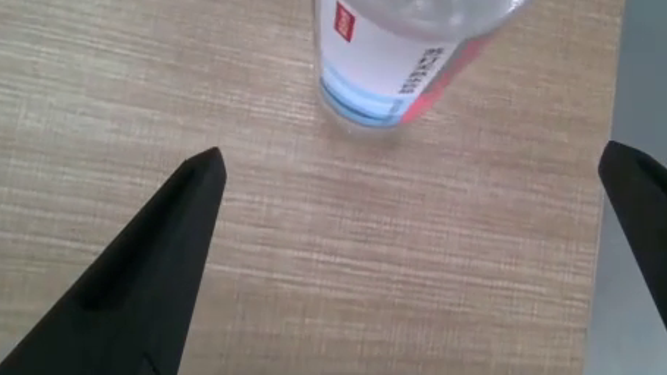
Give the depth of the spot at pixel 298,281 relative to the camera.
Answer: about 9.8 inches
How far would I have to move to get from the spot at pixel 584,76 to the spot at pixel 298,281 in a straight line?
Answer: about 7.7 inches
Depth to the spot at pixel 474,359, please.
Answer: about 9.7 inches
Check: the spot at pixel 217,114 nearer than 8 inches to camera?
Answer: no
Estimate the distance from the camera to the spot at pixel 458,160.
Answer: about 10.0 inches
What's the range from the camera to the spot at pixel 521,340?
Answer: about 9.8 inches
please estimate depth for the spot at pixel 584,76
Answer: about 10.2 inches
Give the depth of the spot at pixel 97,24 relative to the camera.
Answer: about 10.2 inches
